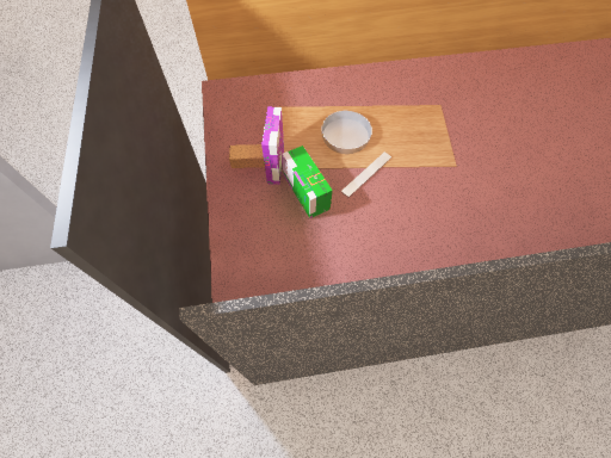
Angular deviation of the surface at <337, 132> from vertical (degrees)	90
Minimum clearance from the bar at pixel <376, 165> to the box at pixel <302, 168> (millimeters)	52
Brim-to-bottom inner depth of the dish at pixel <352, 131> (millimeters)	26
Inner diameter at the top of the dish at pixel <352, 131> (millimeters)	138
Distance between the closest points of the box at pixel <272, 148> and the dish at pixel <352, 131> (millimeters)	112
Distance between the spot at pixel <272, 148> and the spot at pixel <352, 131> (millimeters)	317
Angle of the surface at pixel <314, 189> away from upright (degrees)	89
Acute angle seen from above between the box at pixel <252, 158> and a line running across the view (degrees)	2
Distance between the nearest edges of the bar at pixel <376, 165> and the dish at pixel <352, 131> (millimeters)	49
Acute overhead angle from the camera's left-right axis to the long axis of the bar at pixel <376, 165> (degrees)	46
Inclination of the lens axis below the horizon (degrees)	62
